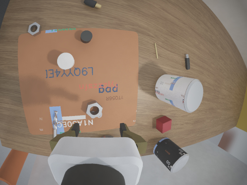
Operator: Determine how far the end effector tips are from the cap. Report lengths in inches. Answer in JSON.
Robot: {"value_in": 6.6}
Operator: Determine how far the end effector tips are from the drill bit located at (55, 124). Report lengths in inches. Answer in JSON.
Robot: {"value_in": 5.1}
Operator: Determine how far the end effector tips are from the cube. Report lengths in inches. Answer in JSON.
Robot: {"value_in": 8.1}
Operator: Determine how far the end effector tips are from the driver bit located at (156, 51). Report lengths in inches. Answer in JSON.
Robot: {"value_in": 9.1}
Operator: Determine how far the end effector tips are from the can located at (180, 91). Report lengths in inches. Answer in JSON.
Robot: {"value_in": 6.7}
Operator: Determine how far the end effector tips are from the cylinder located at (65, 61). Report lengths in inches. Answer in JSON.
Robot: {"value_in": 4.8}
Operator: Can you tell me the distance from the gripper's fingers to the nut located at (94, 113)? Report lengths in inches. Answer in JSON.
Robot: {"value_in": 3.4}
